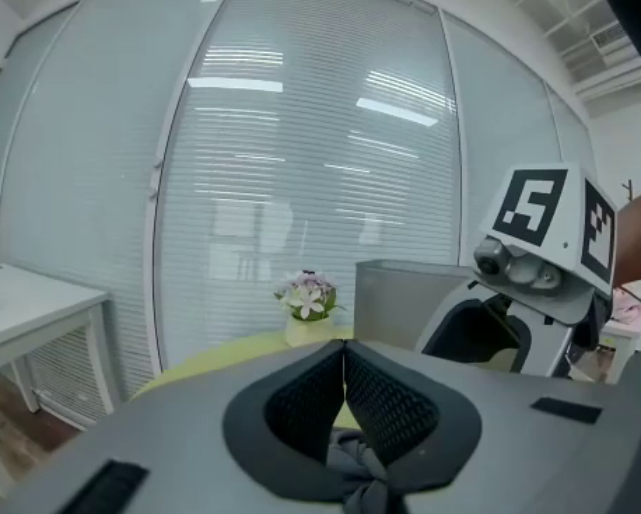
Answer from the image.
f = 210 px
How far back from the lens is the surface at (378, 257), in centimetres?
Approximately 69.1 cm.
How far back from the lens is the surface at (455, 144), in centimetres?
Approximately 69.3 cm.
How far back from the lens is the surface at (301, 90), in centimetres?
Approximately 59.6 cm.
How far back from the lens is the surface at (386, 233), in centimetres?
Approximately 68.8 cm.
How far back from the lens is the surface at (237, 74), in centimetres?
Approximately 55.6 cm.
